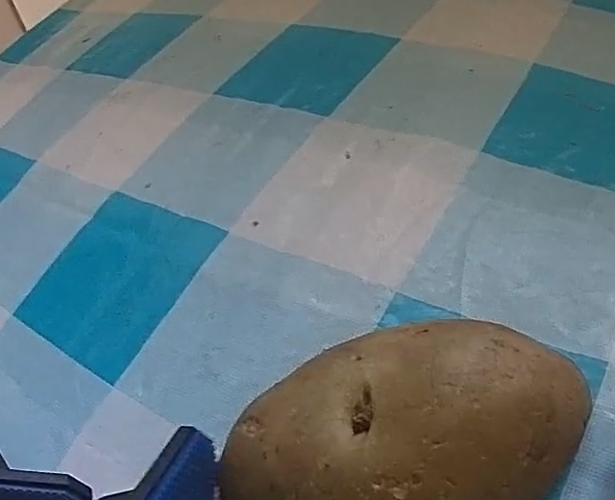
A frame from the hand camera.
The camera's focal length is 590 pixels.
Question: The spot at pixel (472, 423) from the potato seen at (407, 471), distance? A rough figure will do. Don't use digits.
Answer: fourteen millimetres

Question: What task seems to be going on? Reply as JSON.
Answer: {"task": "possibly picking up or placing a potato"}

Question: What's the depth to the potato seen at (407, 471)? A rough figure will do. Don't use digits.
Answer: ninety-six millimetres

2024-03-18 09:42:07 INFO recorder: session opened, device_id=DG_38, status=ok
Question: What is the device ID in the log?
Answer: The device ID is DG_38.

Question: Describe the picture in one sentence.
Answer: A brown potato sits on a blue and white checked tablecloth, with the blue tips of a gripper at the lower left.

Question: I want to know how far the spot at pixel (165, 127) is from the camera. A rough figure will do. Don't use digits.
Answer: two hundred twenty-two millimetres

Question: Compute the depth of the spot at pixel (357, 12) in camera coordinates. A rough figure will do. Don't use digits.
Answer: two hundred fifty-one millimetres

